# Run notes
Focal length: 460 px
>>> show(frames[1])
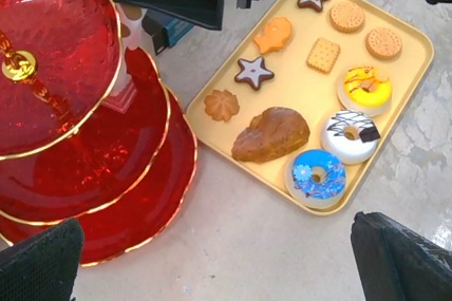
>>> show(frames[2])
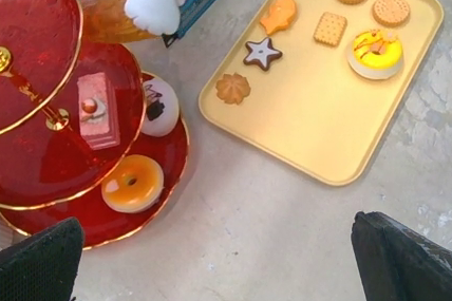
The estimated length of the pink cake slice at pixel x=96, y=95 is three inches.
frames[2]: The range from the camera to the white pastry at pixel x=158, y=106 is twenty inches.
